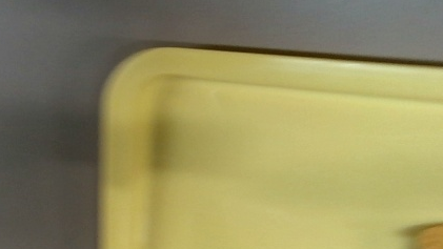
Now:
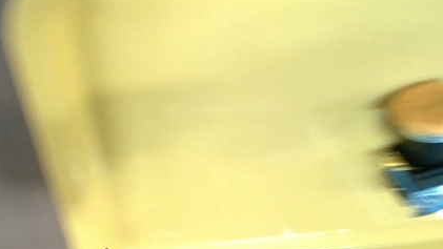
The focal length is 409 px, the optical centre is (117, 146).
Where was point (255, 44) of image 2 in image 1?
[302, 152]
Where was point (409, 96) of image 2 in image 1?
[439, 233]
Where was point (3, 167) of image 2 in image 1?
[64, 198]
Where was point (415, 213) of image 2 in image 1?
out of view
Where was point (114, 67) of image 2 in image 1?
[179, 140]
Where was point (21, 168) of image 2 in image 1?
[78, 203]
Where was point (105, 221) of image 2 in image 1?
out of view
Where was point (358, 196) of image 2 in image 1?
out of view
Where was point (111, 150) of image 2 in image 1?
[157, 209]
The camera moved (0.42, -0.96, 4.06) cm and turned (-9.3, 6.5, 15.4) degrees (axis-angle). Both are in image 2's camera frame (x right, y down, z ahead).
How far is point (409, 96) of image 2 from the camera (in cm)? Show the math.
Match in image 1: (439, 233)
Lens distortion: too large to triangulate
Depth by eye: about 22.4 cm
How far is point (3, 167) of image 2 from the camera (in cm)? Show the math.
Match in image 1: (64, 198)
Lens distortion: small
With the camera's turn undone = (64, 198) rotated by (9.3, -6.5, -15.4) degrees = (24, 151)
Parallax in x = 24 - 3 = 21 px
Pixels from centre = 24 - 117 = -93 px
Depth = (focal length * move right - pixels from centre * move ahead) / parallax = (409 * 0.42 - (-93) * 4.06) / 21 = (171.78 - (-377.58)) / 21 = 549.36 / 21 = 26.2 cm
